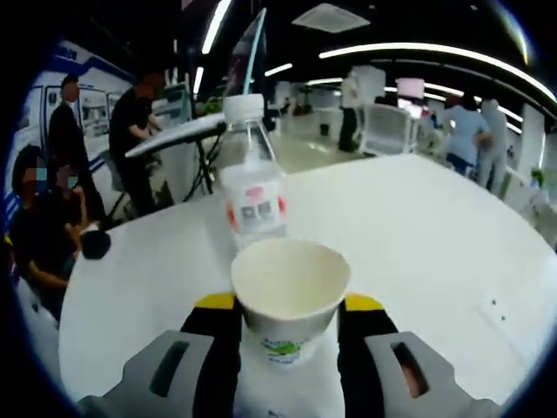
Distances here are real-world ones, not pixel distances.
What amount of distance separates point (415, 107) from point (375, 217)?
321.7 centimetres

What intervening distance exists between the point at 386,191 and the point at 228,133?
34.8 centimetres

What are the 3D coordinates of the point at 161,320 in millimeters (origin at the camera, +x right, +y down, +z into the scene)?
(-135, 115, 139)

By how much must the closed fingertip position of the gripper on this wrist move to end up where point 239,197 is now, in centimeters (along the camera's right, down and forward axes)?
(-4.9, -6.8, 1.5)

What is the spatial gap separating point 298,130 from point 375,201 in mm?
4656

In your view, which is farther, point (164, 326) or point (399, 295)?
point (399, 295)

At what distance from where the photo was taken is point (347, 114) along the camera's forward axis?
2742mm

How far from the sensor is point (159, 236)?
256mm

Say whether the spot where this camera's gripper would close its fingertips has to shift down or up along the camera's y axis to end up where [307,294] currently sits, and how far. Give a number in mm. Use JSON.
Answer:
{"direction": "up", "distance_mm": 18}

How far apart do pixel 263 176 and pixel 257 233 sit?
0.168 feet

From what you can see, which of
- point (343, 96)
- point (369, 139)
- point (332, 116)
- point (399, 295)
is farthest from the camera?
point (332, 116)

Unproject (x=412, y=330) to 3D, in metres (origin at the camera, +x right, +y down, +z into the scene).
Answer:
(0.124, 0.116, 0.123)

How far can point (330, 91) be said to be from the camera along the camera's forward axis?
382.0 centimetres

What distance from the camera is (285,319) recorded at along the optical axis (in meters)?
0.067

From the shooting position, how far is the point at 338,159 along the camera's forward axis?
285.7 centimetres

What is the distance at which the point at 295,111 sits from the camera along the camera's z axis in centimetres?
431.5

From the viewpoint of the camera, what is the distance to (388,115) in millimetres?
1308

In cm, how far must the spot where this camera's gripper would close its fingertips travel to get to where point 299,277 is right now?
4.5

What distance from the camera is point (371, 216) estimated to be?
11.23 inches

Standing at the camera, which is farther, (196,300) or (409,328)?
(196,300)

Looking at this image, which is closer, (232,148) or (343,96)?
(232,148)

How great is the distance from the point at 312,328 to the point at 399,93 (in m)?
3.568

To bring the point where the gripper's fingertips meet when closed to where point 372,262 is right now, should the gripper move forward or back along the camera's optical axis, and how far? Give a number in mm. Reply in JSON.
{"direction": "forward", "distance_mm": 78}

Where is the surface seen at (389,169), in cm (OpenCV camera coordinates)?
(30.2, -12.8, 47.6)

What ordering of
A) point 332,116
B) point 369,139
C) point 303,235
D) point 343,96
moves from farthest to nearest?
point 332,116 → point 343,96 → point 369,139 → point 303,235

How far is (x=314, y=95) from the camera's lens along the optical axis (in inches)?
156.61

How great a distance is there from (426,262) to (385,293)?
8.7 cm
